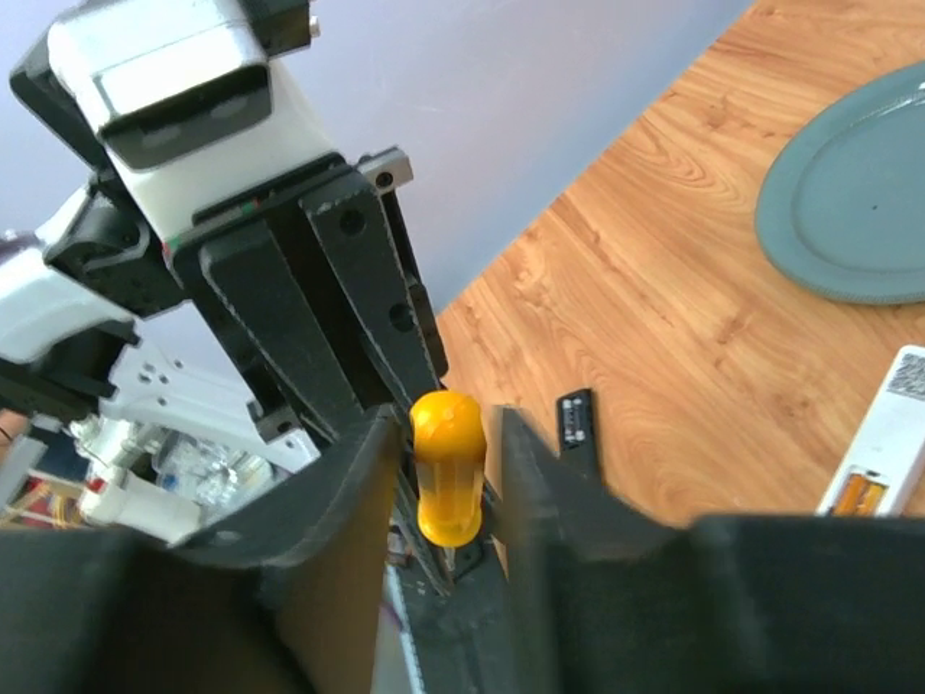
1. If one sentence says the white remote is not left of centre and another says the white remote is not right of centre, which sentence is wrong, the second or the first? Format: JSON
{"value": "the second"}
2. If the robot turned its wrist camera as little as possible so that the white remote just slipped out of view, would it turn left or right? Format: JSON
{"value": "left"}
